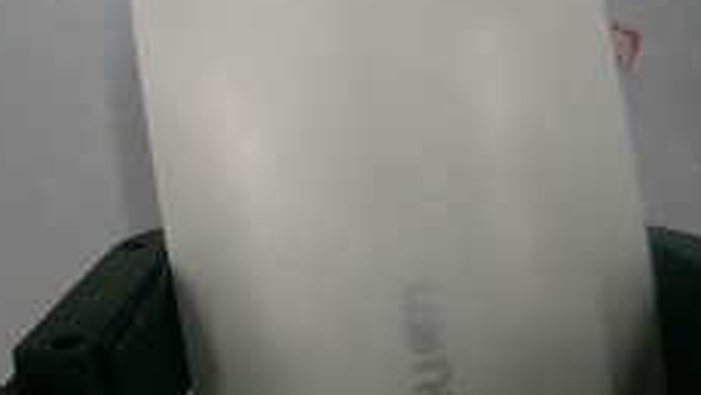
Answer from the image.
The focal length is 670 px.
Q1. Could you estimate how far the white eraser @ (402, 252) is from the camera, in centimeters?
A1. 8.3

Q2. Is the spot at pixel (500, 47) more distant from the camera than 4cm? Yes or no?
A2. yes

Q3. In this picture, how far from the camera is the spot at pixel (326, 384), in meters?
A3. 0.083

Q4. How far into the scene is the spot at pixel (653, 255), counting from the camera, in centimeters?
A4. 8.9

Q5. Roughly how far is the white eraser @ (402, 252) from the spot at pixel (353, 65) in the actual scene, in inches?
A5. 0.9

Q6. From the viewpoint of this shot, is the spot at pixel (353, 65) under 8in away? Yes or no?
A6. yes

